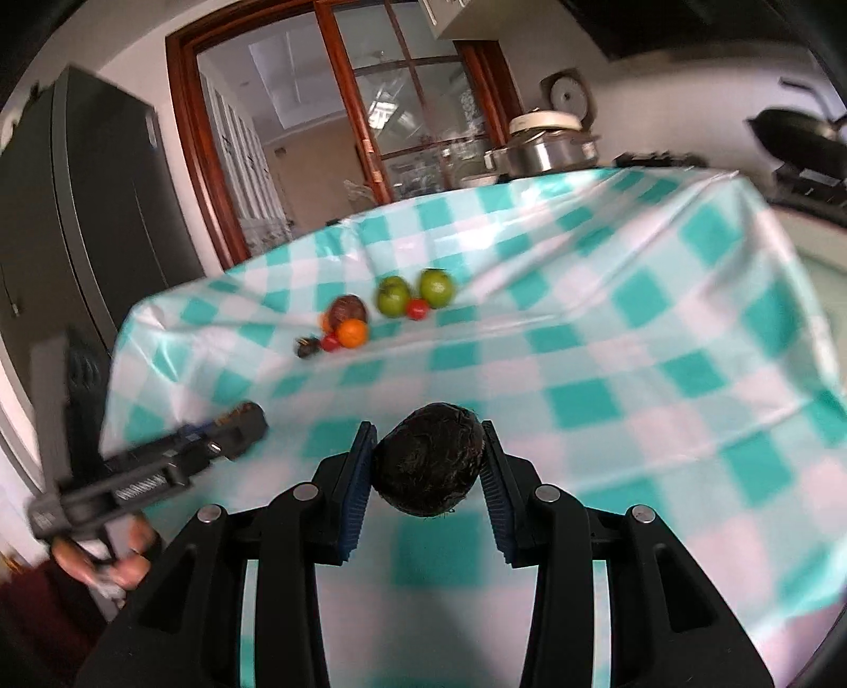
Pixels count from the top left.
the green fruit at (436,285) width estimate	5.1 cm.
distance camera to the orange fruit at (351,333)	44.0 cm.
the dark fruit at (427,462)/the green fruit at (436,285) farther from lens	The green fruit.
